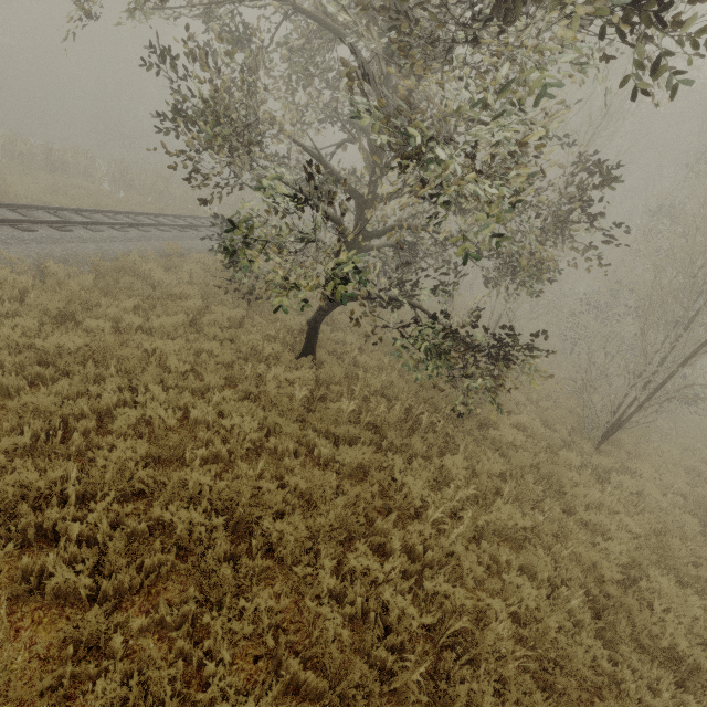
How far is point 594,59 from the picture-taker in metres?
3.18

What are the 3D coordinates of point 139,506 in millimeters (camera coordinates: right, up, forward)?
(-2775, -1987, 4590)

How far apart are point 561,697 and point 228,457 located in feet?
16.5

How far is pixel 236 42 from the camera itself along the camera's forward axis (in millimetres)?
7461

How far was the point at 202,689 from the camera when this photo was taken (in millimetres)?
3236

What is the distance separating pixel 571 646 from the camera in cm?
451

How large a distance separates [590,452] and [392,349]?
19.5 ft

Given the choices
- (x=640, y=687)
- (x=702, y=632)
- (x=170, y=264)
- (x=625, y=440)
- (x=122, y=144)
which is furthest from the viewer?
(x=122, y=144)

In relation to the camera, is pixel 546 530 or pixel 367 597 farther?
pixel 546 530

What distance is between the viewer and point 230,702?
2988mm

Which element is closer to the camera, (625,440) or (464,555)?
(464,555)

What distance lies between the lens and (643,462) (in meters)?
9.69

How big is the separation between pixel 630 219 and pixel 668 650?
15124 millimetres

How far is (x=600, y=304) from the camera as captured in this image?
17688mm

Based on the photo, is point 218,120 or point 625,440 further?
point 625,440

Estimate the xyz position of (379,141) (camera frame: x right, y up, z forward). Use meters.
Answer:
(0.34, 2.80, 4.68)

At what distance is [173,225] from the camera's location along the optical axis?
1551 centimetres

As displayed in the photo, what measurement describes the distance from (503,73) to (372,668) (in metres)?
6.06

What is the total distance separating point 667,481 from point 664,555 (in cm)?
386

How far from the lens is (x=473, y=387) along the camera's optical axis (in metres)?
7.25

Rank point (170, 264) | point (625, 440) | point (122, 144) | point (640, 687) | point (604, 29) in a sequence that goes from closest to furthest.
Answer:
point (604, 29)
point (640, 687)
point (625, 440)
point (170, 264)
point (122, 144)

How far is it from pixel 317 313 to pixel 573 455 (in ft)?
23.3
